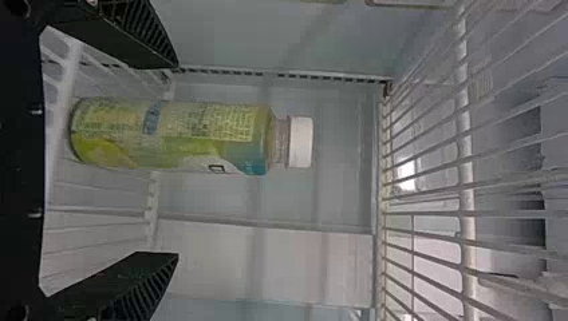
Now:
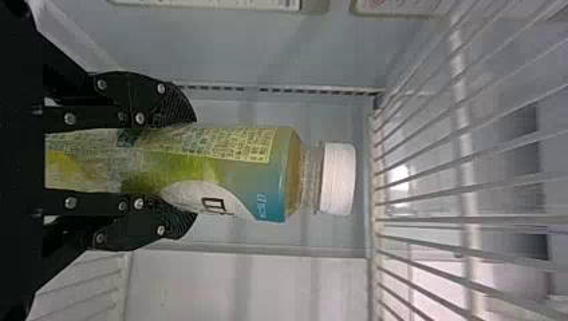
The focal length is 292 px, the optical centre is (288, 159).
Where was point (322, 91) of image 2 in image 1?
[335, 78]
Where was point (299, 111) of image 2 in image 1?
[313, 97]
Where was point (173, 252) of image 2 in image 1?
[193, 223]
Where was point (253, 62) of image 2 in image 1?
[274, 48]
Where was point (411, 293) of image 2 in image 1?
[413, 261]
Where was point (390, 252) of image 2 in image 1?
[394, 226]
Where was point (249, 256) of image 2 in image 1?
[262, 228]
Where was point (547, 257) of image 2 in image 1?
[544, 243]
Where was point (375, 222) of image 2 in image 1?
[382, 202]
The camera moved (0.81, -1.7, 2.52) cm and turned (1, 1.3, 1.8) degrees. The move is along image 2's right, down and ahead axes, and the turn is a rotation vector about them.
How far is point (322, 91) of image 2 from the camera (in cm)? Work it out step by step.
Same point in image 1: (335, 78)
Lens distortion: small
Corrected for the turn = (335, 78) rotated by (-1, -1.3, -1.8) degrees = (326, 82)
Shift in y = 82 - 91 = -9 px, too small to triangulate
Depth by eye ≈ 34.3 cm
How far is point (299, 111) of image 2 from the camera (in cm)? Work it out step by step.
Same point in image 1: (313, 97)
Lens distortion: small
Corrected for the turn = (313, 97) rotated by (-1, -1.3, -1.8) degrees = (304, 102)
Shift in y = 102 - 111 = -9 px, too small to triangulate
Depth by eye ≈ 36.8 cm
